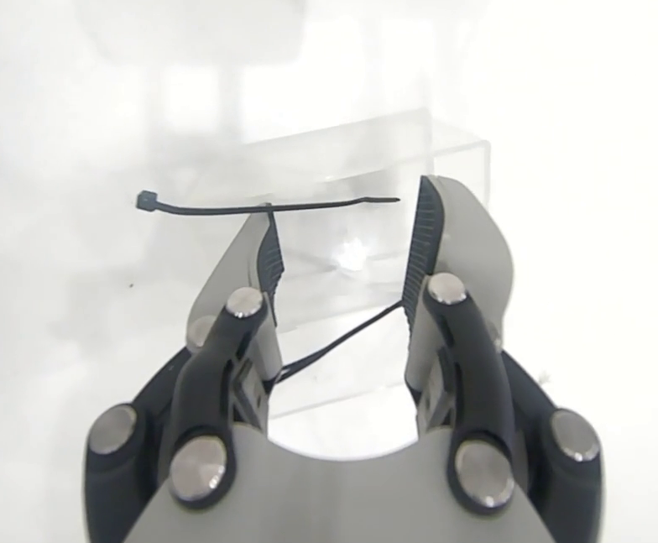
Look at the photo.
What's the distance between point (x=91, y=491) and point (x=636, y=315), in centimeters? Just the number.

26.2

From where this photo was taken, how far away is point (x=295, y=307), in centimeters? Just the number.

18.1

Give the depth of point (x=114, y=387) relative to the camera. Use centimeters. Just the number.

19.2

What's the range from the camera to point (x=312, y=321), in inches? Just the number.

7.3

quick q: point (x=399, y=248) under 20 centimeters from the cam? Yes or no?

Yes.

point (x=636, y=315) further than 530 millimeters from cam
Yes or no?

No.

